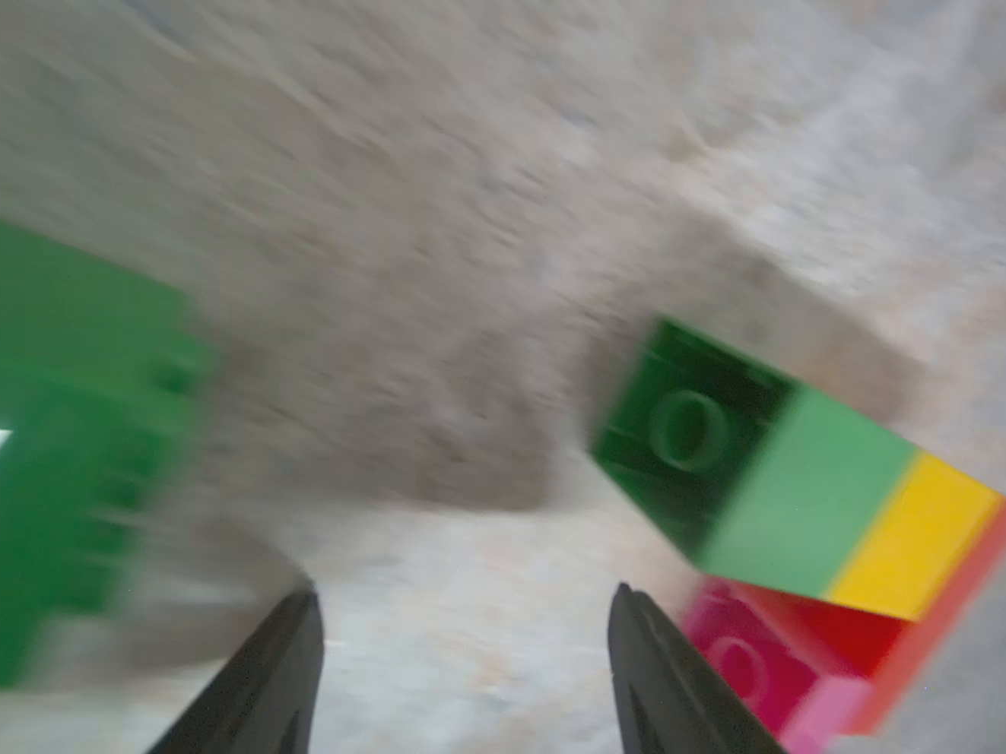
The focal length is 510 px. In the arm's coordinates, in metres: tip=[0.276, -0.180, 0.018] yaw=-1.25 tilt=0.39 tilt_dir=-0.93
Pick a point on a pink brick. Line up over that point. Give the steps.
Pink brick: pixel (804, 692)
Where the gripper would land: (456, 584)
Gap right in the image: about 0.073 m
Gap up in the image: about -0.032 m
Image right, in the arm's axes = (cos(yaw), sin(yaw)) = (cos(-1.25), sin(-1.25)) = (0.315, -0.949)
Image up, in the arm's axes = (-sin(yaw), cos(yaw)) = (0.949, 0.315)
Move = gap right * image right + gap up * image up = 0.073 * (0.315, -0.949) + (-0.032) * (0.949, 0.315) = (-0.007, -0.079) m
New position = tip + move = (0.276, -0.180) + (-0.007, -0.079) = (0.269, -0.259) m
Length of the move = sqrt((-0.007)^2 + (-0.079)^2) = 0.079 m
Lined up before the move (within 0.02 m)? 0.079 >= 0.02, so no
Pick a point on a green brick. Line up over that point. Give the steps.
Green brick: pixel (769, 511)
Where the gripper would land: (456, 584)
Gap right in the image: about 0.045 m
Gap up in the image: about 0.024 m
Image right, in the arm's axes = (cos(yaw), sin(yaw)) = (cos(-1.25), sin(-1.25)) = (0.315, -0.949)
Image up, in the arm's axes = (-sin(yaw), cos(yaw)) = (0.949, 0.315)
Move = gap right * image right + gap up * image up = 0.045 * (0.315, -0.949) + 0.024 * (0.949, 0.315) = (0.037, -0.035) m
New position = tip + move = (0.276, -0.180) + (0.037, -0.035) = (0.313, -0.215) m
Length of the move = sqrt(0.037^2 + (-0.035)^2) = 0.051 m
Lined up before the move (within 0.02 m)? 0.051 >= 0.02, so no
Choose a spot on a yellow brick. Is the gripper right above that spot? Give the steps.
Yellow brick: pixel (931, 521)
Where the gripper would land: (456, 584)
Gap right in the image: about 0.090 m
Gap up in the image: about 0.011 m
Image right, in the arm's axes = (cos(yaw), sin(yaw)) = (cos(-1.25), sin(-1.25)) = (0.315, -0.949)
Image up, in the arm's axes = (-sin(yaw), cos(yaw)) = (0.949, 0.315)
Move = gap right * image right + gap up * image up = 0.090 * (0.315, -0.949) + 0.011 * (0.949, 0.315) = (0.039, -0.082) m
New position = tip + move = (0.276, -0.180) + (0.039, -0.082) = (0.315, -0.262) m
Length of the move = sqrt(0.039^2 + (-0.082)^2) = 0.091 m
Lined up (within 0.02 m)? 0.091 >= 0.02, so no
